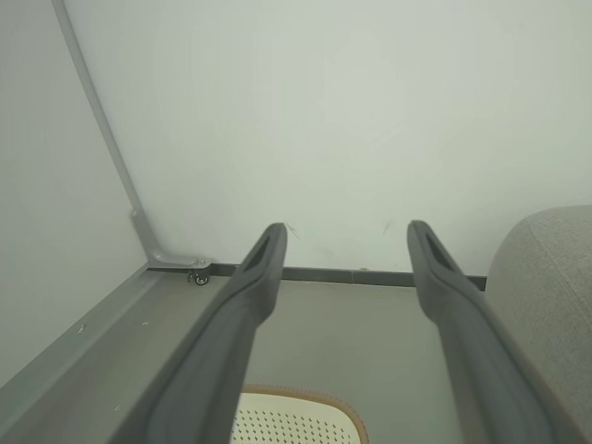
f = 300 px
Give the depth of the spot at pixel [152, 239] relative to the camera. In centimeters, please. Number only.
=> 107.3
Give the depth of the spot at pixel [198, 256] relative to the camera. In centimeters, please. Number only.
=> 107.1
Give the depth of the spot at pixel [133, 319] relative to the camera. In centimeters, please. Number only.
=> 93.9
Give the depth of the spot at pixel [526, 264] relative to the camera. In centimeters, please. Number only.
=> 40.5
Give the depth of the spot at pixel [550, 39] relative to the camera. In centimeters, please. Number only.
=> 50.3
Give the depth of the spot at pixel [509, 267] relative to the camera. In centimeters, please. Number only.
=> 44.8
